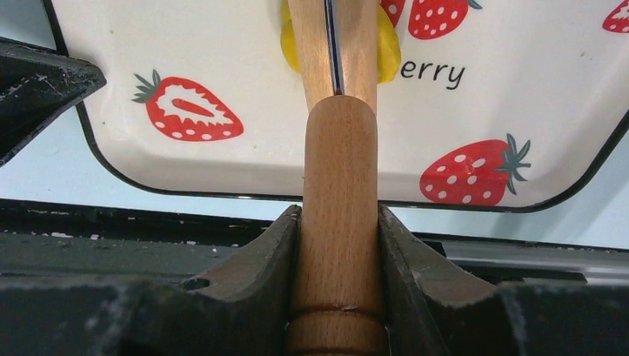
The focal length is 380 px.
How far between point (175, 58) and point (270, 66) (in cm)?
5.4

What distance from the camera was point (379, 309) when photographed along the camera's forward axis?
0.105 m

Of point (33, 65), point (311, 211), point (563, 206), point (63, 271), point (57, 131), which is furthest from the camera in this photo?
point (63, 271)

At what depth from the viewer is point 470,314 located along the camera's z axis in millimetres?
44

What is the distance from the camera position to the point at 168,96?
235mm

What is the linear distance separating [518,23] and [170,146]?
234 mm

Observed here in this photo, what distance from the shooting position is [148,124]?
248mm

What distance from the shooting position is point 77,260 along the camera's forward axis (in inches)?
13.29

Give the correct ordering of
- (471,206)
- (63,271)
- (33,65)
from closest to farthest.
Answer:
(33,65) < (471,206) < (63,271)

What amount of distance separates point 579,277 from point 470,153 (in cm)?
23.4

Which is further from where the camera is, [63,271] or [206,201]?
[63,271]

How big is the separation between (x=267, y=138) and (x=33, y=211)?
0.666ft

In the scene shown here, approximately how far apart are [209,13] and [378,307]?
177 millimetres

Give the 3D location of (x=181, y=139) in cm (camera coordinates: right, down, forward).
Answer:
(-8.9, -2.6, 25.7)

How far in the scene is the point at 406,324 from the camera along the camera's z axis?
0.083 m

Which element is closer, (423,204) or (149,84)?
(149,84)

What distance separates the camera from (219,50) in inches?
8.57

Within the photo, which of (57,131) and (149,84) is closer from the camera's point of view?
(149,84)

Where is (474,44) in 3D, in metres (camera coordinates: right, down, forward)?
(0.097, -0.081, 0.219)

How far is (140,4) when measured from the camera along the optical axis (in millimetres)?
200

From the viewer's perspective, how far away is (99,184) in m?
0.286

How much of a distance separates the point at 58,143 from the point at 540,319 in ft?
0.981

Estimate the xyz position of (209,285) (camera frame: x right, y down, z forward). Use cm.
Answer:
(-2.1, 2.1, 7.6)
